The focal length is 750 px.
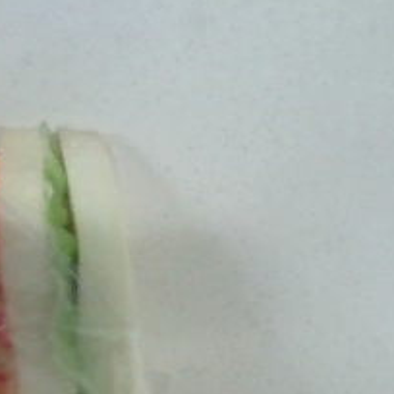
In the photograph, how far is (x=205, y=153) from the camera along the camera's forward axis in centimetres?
20.7

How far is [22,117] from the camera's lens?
0.202m

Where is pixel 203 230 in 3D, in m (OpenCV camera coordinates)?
(0.001, 0.010, 0.207)

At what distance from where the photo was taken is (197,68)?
20.6 centimetres

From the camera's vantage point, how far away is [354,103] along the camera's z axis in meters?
0.210

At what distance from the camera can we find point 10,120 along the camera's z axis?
0.661ft

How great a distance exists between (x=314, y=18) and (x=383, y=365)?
9.6cm

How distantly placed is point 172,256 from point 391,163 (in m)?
0.063

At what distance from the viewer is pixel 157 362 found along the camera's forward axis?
20.7cm

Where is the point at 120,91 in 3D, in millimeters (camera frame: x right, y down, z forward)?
(-21, -27, 204)

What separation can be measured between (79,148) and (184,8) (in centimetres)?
4.6

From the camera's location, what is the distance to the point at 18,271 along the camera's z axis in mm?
153

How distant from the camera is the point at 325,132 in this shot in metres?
0.209

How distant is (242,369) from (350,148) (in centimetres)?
6.7

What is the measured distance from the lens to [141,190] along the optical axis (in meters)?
0.205

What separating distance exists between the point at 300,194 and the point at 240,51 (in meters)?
0.041

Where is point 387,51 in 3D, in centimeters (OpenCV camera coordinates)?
(4.9, -3.7, 21.0)

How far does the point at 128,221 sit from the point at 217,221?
0.024 m
